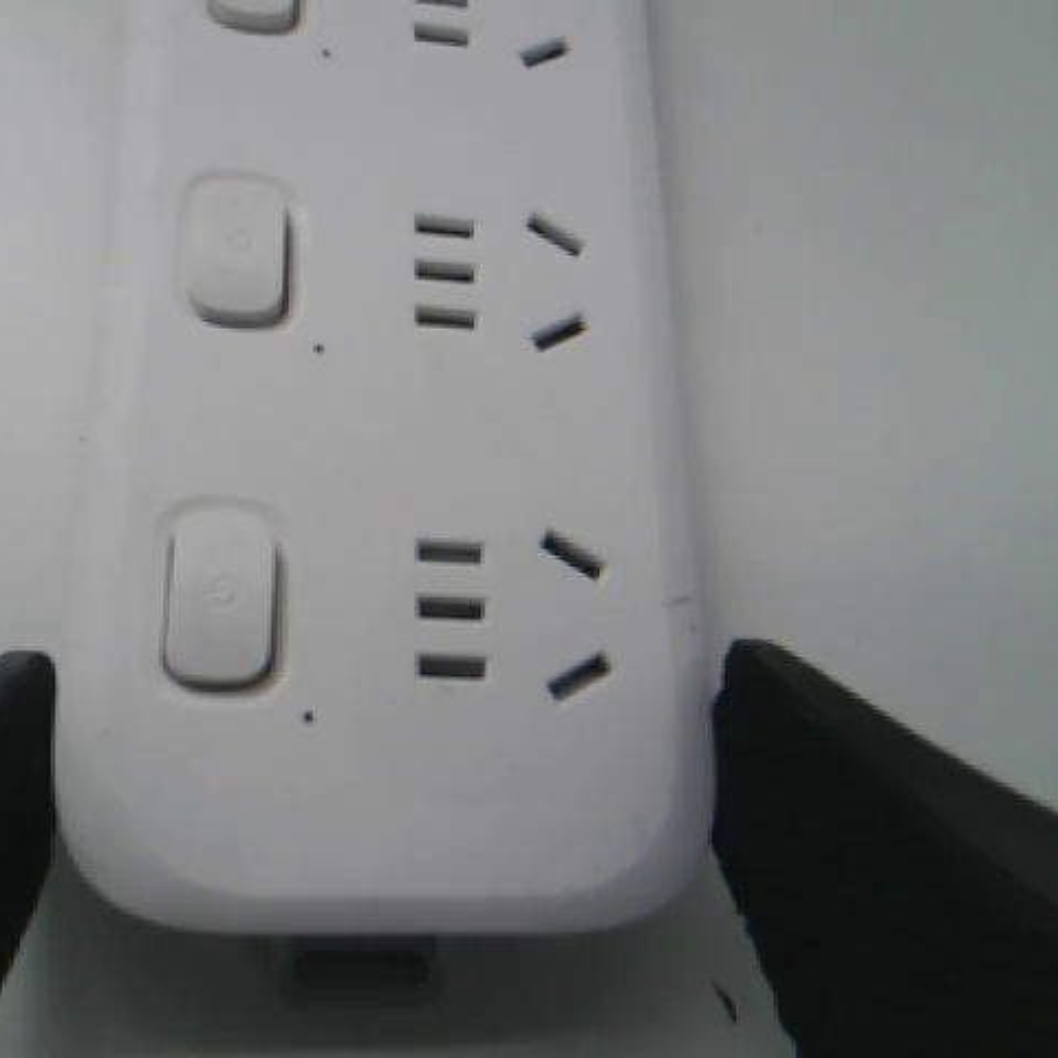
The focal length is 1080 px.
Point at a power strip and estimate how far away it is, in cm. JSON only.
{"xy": [382, 693], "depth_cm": 11.5}
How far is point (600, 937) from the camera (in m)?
0.138
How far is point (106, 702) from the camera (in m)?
0.111
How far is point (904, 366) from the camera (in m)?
0.175
